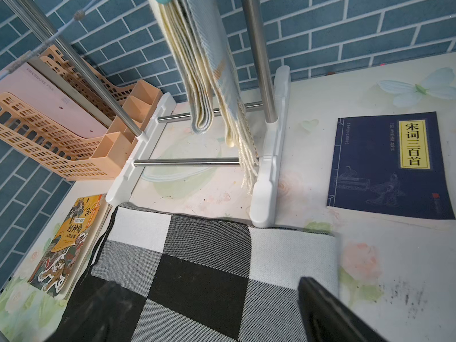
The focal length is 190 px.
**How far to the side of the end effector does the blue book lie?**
27 cm right

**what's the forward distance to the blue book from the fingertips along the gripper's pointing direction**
20 cm

